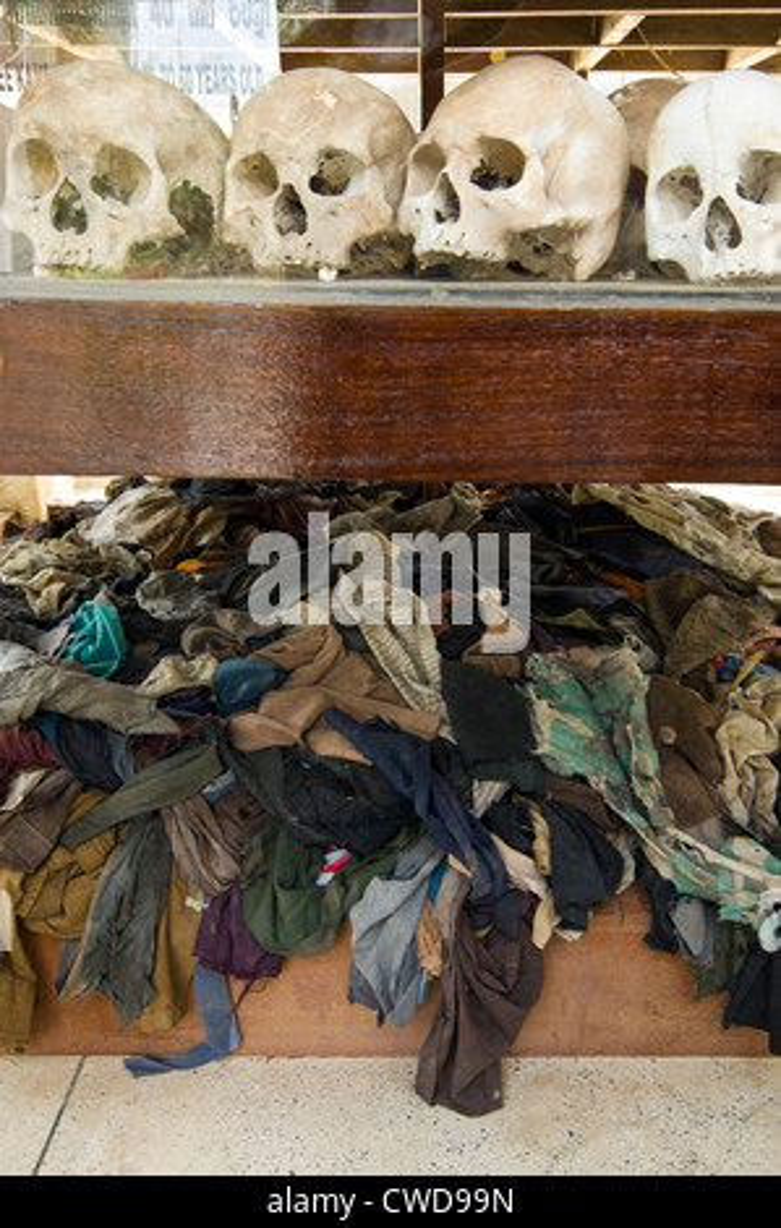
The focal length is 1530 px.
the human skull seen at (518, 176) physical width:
0.14 m.
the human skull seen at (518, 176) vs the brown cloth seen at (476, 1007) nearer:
The human skull.
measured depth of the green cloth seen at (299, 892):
1.21 m.
